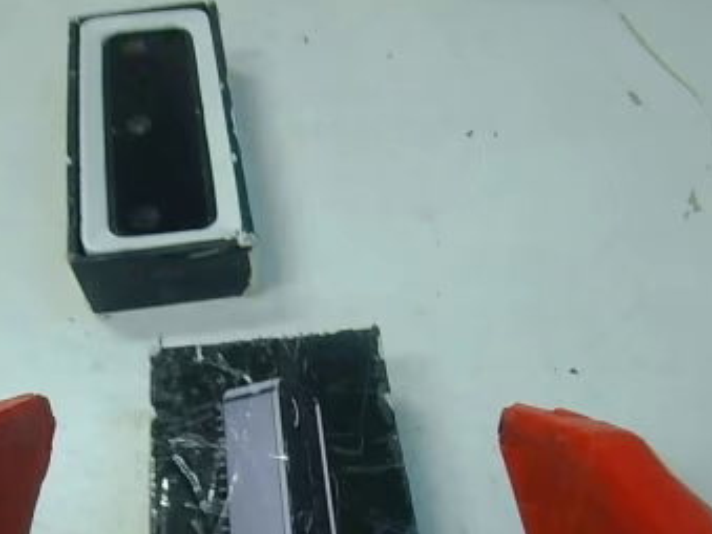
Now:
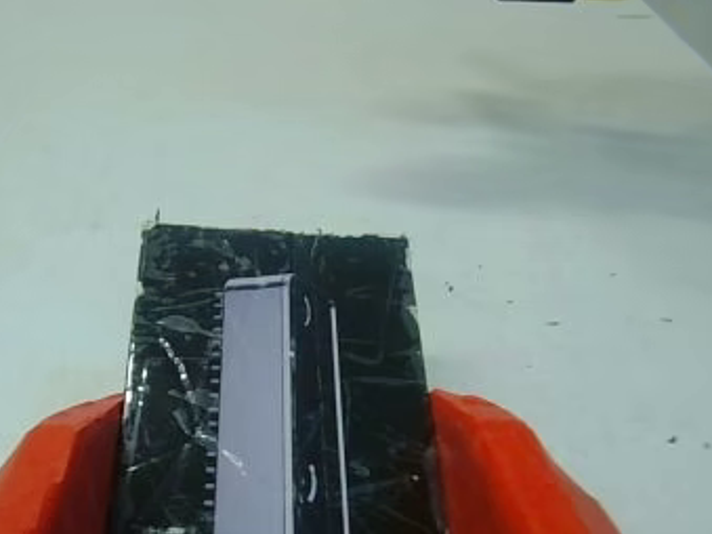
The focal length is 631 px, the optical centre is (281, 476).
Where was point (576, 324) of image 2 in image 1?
[403, 39]
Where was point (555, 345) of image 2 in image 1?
[383, 59]
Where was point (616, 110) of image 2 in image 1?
out of view
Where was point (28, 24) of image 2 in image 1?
out of view
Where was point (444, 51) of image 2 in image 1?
out of view
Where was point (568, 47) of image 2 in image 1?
out of view
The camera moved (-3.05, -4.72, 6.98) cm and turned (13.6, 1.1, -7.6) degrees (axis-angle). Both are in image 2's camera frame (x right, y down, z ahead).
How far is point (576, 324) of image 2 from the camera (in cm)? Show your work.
Same point in image 1: (403, 39)
Lens distortion: small
Without the rotation = (403, 39) rotated by (-13.6, -1.1, 7.6) degrees = (418, 249)
Parallax in x = 418 - 576 = -158 px
Pixels from centre = 418 - 281 = 137 px
Depth = (focal length * move right - pixels from centre * move ahead) / parallax = (631 * (-3.05) - 137 * 6.98) / (-158) = (-1924.55 - 956.26) / (-158) = -2880.81 / (-158) = 18.2 cm
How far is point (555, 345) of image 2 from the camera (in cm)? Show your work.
Same point in image 1: (383, 59)
Lens distortion: small
Without the rotation = (383, 59) rotated by (-13.6, -1.1, 7.6) degrees = (399, 262)
Parallax in x = 399 - 555 = -156 px
Pixels from centre = 399 - 281 = 118 px
Depth = (focal length * move right - pixels from centre * move ahead) / parallax = (631 * (-3.05) - 118 * 6.98) / (-156) = (-1924.55 - 823.64) / (-156) = -2748.19 / (-156) = 17.6 cm
